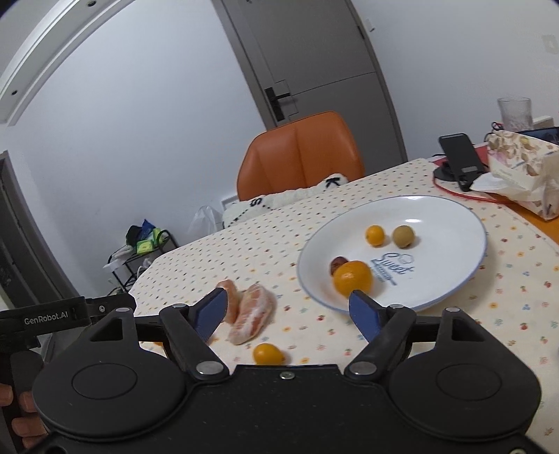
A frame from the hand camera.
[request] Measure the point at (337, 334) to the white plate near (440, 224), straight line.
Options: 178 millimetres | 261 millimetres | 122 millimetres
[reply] 178 millimetres
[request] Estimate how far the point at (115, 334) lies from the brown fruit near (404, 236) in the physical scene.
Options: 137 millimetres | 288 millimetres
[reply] 288 millimetres
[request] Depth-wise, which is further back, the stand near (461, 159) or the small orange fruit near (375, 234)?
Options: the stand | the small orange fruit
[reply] the stand
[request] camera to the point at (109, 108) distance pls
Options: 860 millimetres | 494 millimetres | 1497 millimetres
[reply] 1497 millimetres
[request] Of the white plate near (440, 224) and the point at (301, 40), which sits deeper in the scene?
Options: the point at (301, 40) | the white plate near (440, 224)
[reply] the point at (301, 40)
